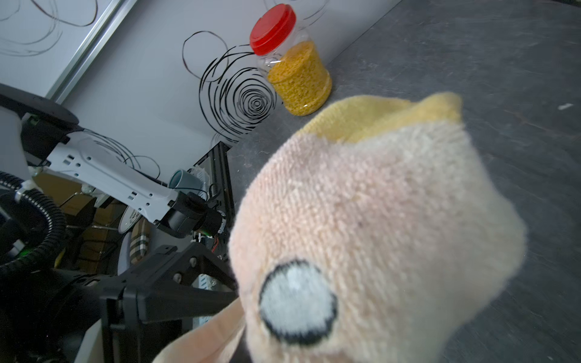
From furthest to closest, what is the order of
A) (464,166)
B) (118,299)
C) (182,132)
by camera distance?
(182,132), (118,299), (464,166)

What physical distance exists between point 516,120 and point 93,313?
0.522 meters

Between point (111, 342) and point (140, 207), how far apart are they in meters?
0.328

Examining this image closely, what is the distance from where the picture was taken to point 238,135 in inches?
29.06

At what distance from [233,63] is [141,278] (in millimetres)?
582

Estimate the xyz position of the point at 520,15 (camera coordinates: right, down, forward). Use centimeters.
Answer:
(40.7, -26.6, 35.0)

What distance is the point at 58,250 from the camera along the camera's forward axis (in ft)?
0.612

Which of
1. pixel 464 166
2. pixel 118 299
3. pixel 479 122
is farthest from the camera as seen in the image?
pixel 479 122

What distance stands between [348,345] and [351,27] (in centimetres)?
72.4

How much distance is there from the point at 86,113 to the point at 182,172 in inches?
11.01

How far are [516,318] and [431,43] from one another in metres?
0.459

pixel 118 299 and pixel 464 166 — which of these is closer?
pixel 464 166

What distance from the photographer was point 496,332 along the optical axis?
222 millimetres

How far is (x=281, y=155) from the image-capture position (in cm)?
6.8

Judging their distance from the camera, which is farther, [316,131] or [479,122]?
[479,122]

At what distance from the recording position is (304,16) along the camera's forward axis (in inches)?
21.66

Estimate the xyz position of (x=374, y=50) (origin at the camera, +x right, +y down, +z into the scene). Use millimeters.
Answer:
(225, -305, 509)

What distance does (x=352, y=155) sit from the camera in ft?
0.198

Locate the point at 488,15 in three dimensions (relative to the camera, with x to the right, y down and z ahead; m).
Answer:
(0.385, -0.290, 0.382)

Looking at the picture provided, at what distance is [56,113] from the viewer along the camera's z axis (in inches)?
12.90

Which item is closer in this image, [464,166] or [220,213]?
[464,166]

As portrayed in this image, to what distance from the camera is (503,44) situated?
344 mm

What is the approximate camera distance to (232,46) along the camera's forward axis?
55.1cm
